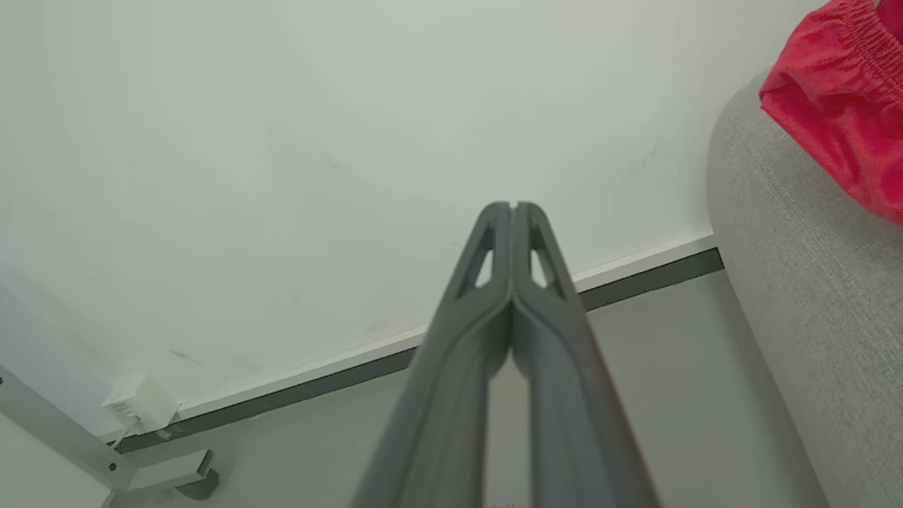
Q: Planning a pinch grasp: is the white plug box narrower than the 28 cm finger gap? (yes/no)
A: Yes.
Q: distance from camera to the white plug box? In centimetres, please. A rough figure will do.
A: It's roughly 91 cm from the lens.
